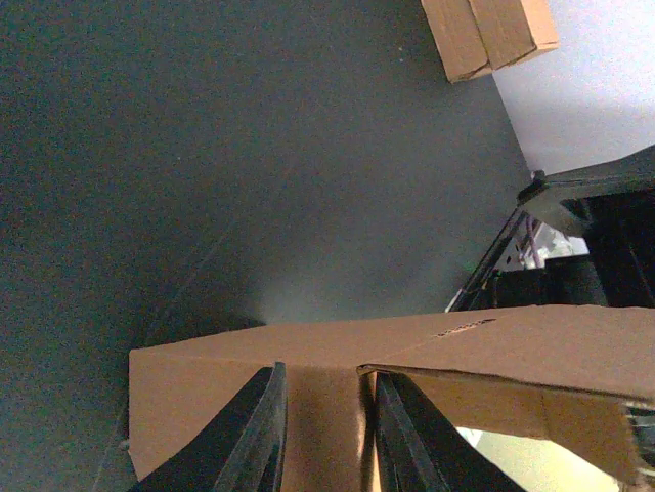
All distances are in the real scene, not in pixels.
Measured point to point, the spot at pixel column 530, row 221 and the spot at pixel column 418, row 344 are 55.9 centimetres apart.
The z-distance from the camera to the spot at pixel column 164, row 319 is 23.4 centimetres.
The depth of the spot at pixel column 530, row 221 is 59.5 centimetres.
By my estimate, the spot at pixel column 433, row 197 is 44.5 centimetres from the camera.
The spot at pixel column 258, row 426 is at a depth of 6.6 centimetres.
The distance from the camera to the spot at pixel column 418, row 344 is 11.4 centimetres.
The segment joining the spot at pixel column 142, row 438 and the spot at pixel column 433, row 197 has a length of 35.9 centimetres.
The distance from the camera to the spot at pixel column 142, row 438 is 19.1 centimetres.
